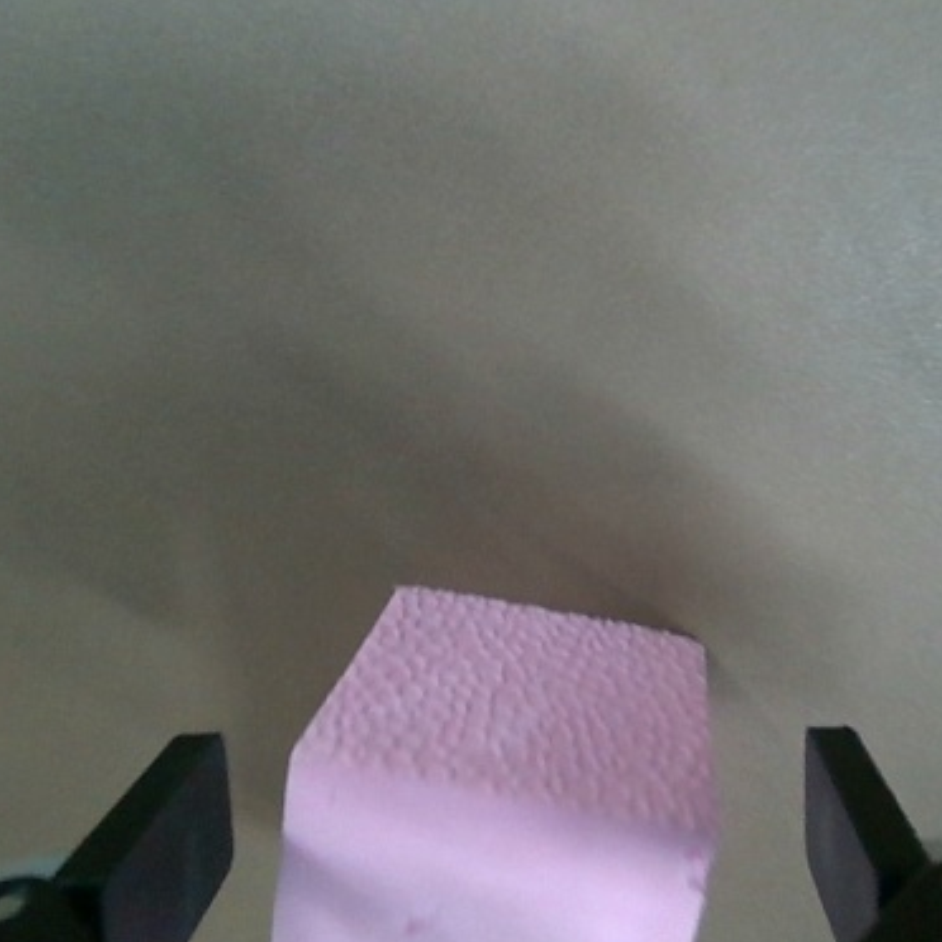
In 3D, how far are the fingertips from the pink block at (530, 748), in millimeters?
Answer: 26 millimetres
